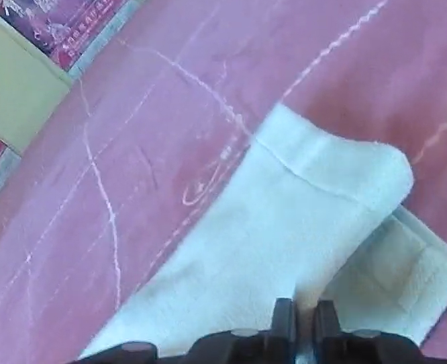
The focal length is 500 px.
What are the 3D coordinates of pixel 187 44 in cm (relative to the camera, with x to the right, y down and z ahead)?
(-4.2, -15.1, 54.6)

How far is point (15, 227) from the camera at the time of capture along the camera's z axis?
28.57 inches

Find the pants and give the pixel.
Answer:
[290, 234]

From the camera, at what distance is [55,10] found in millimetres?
1810

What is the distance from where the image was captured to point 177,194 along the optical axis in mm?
340

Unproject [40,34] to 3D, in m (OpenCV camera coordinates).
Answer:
(-0.729, -0.566, 1.820)

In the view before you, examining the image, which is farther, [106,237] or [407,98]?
[106,237]

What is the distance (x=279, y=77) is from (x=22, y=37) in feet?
5.775

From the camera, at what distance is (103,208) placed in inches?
17.87

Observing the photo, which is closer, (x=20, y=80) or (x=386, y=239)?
(x=386, y=239)

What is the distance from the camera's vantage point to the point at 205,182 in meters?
0.315

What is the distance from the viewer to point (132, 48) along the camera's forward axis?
0.819 metres

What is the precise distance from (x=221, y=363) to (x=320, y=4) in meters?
0.309

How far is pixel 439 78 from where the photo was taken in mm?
203

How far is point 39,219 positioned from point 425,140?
54.3 centimetres

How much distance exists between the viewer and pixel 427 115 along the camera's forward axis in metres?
0.195

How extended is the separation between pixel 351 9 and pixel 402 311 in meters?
0.222

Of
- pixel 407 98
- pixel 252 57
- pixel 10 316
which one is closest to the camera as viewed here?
pixel 407 98
